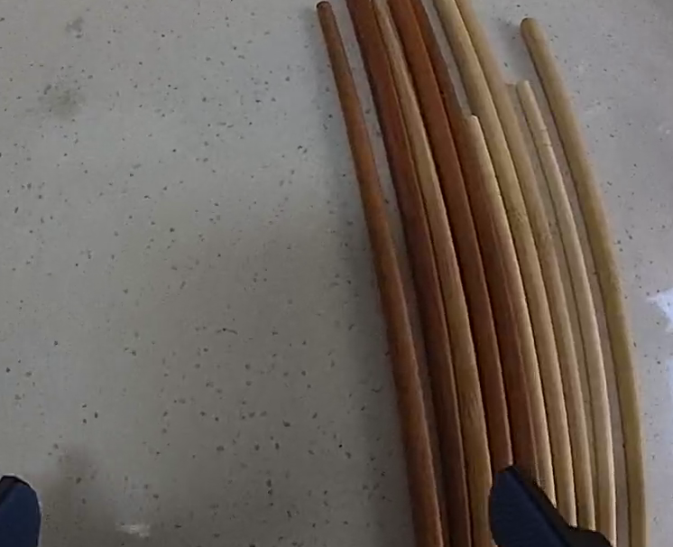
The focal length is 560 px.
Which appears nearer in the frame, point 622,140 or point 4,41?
point 4,41

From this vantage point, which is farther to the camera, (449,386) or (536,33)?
(536,33)

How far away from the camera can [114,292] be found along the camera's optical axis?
0.14 meters

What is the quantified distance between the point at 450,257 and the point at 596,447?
0.232 ft

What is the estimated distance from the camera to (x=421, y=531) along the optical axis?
0.13m

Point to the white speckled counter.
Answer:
[4,264]

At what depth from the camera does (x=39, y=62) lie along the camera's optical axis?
0.15m

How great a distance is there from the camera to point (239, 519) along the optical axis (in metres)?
0.12

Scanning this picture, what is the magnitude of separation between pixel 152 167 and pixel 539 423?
0.13 meters

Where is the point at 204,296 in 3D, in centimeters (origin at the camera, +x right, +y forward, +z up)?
(-3.4, 14.0, -0.6)

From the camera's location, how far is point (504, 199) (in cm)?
16.2

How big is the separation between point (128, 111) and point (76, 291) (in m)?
0.06

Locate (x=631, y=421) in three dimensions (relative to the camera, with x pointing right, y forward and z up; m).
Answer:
(0.092, 0.150, -0.042)

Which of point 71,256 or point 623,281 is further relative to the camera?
point 623,281

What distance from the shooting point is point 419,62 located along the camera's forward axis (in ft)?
0.56

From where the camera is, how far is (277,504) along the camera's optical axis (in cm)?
12.8

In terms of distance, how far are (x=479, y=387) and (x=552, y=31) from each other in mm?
146

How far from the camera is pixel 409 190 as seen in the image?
156mm
